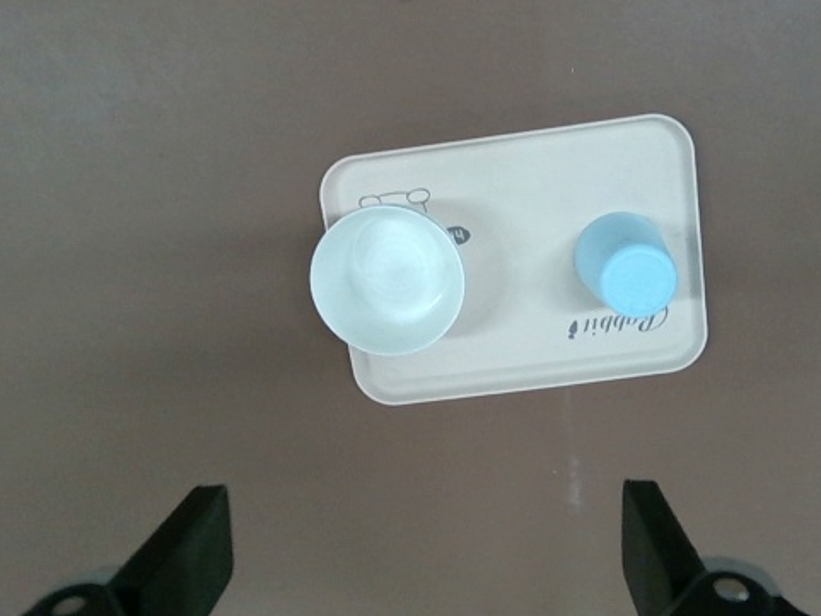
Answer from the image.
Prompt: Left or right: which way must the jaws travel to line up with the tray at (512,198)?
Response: I'd say right.

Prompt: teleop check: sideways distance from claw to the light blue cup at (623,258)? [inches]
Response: Maybe 4.6in to the right.

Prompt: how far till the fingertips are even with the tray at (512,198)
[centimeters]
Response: Approximately 39.3cm.

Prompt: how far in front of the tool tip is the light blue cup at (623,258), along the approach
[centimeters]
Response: 30.4cm.

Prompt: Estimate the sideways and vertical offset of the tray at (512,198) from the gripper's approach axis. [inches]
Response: It's 1.7in to the right and 2.6in up.

